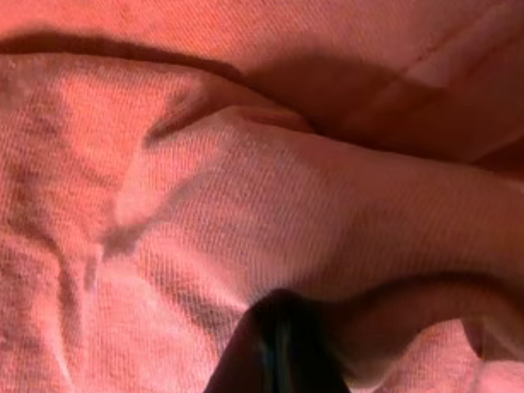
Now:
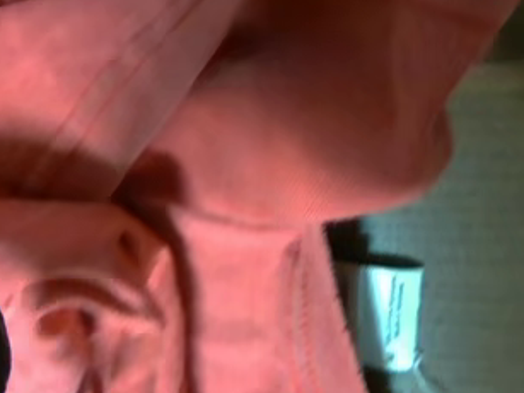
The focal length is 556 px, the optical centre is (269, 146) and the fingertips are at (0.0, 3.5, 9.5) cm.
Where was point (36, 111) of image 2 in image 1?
[399, 21]
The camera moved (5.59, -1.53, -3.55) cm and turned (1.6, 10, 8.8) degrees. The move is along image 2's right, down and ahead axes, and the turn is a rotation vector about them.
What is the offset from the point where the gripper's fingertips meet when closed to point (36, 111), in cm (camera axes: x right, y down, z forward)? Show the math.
Same point in image 1: (399, 21)
Lens distortion: small
With the camera's turn undone = (399, 21) rotated by (-1.6, -10, -8.8) degrees = (281, 29)
Parallax in x = 281 - 36 = 245 px
Pixels from centre = 281 - 269 = 12 px
Depth = (focal length * move right - pixels from centre * move ahead) / parallax = (556 * 5.59 - 12 * (-3.55)) / 245 = (3108.04 - (-42.6)) / 245 = 3150.64 / 245 = 12.9 cm
Right of the camera = (x - centre x) * depth / focal length = (36 - 269) * 12.9 / 556 = -5.4 cm
Down from the camera = (y - centre y) * depth / focal length = (111 - 146) * 12.9 / 556 = -0.8 cm
Offset = (right, down, depth) - fingertips = (-5.4, -0.8, 12.9) - (0.0, 3.5, 9.5) = (-5.4, -4.3, 3.4) cm
Would the fingertips close on that exact spot? no
